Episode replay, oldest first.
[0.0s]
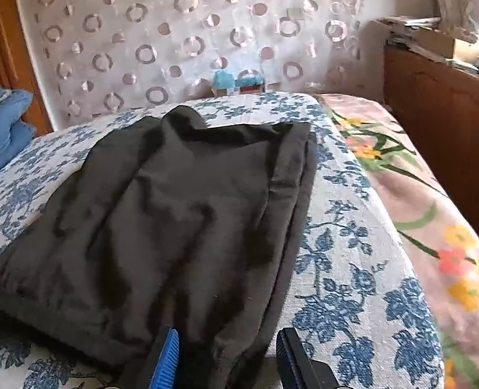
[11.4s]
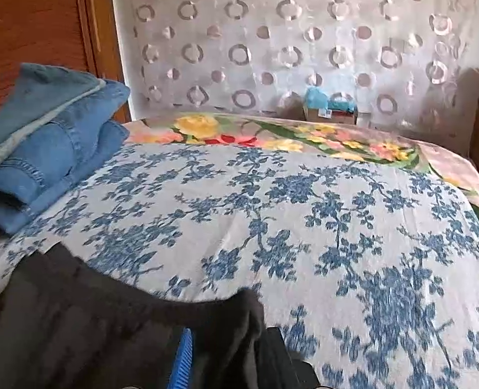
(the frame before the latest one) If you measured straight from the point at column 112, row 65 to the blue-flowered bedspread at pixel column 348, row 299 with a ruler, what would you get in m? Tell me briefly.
Roughly 2.289 metres.

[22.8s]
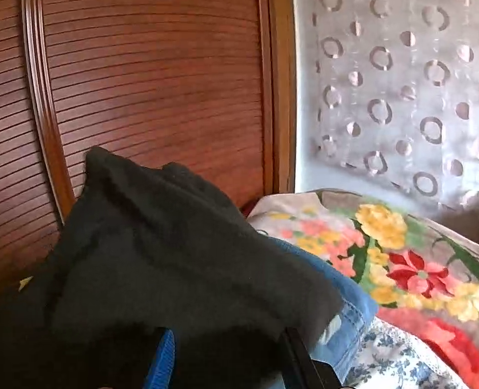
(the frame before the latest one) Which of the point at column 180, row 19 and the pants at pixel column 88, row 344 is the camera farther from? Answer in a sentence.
The point at column 180, row 19 is further.

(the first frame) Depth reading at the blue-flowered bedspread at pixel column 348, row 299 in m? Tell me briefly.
0.151 metres or so.

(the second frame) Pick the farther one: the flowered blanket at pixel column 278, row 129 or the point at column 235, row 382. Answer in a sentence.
The flowered blanket at pixel column 278, row 129 is the farther one.

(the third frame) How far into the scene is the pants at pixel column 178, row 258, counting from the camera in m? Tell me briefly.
Depth: 0.164 metres.

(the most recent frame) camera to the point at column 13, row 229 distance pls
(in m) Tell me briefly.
Depth: 0.582 metres.

